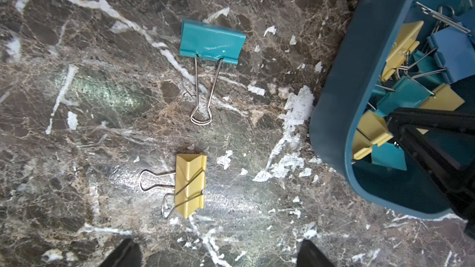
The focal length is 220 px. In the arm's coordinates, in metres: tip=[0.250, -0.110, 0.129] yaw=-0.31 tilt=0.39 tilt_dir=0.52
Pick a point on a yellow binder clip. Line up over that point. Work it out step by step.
Yellow binder clip: at (189, 172)
Where the gripper would land: (185, 167)
Gap right in the picture ~ 0.003 m
Gap up in the picture ~ -0.004 m
Picture right, in the arm's axes = (cos(yaw), sin(yaw)) = (cos(-0.31), sin(-0.31)) = (0.952, -0.305)
Picture up, in the arm's axes = (-sin(yaw), cos(yaw)) = (0.305, 0.952)
Move = gap right * picture right + gap up * picture up = 0.003 * (0.952, -0.305) + (-0.004) * (0.305, 0.952) = (0.002, -0.005) m
Goal = tip + move = (0.250, -0.110) + (0.002, -0.005) = (0.252, -0.115) m
Distance to move = sqrt(0.002**2 + (-0.005)**2) = 0.005 m
Lined up before the move (within 0.02 m)? 0.005 < 0.02, so yes
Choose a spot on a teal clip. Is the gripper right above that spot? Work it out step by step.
Teal clip: at (209, 41)
Where the gripper would land: (185, 167)
Gap right in the picture ~ 0.022 m
Gap up in the picture ~ 0.095 m
Picture right, in the arm's axes = (cos(yaw), sin(yaw)) = (cos(-0.31), sin(-0.31)) = (0.952, -0.305)
Picture up, in the arm's axes = (-sin(yaw), cos(yaw)) = (0.305, 0.952)
Move = gap right * picture right + gap up * picture up = 0.022 * (0.952, -0.305) + 0.095 * (0.305, 0.952) = (0.050, 0.084) m
Goal = tip + move = (0.250, -0.110) + (0.050, 0.084) = (0.300, -0.026) m
Distance to move = sqrt(0.050**2 + 0.084**2) = 0.098 m
Lined up (within 0.02 m)? 0.098 >= 0.02, so no
